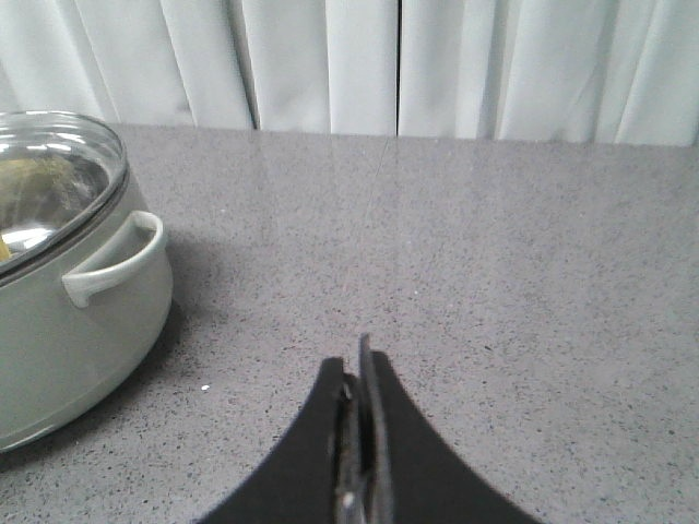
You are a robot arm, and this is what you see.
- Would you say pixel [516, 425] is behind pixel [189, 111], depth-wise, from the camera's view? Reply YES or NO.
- NO
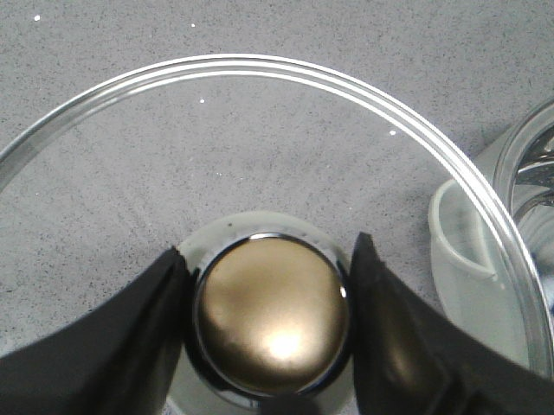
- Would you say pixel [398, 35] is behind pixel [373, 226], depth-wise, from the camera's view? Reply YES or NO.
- YES
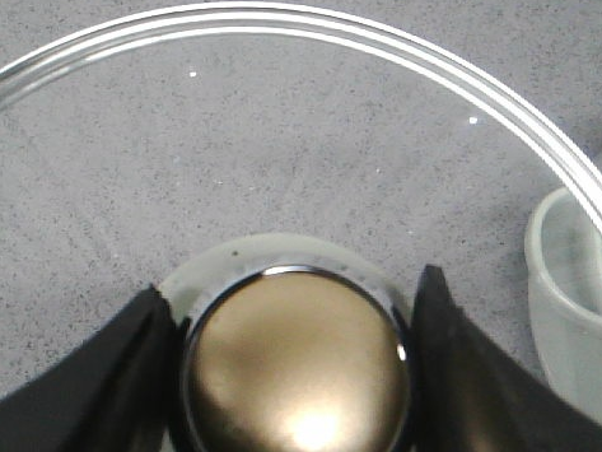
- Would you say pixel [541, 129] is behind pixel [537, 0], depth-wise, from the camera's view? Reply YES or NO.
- NO
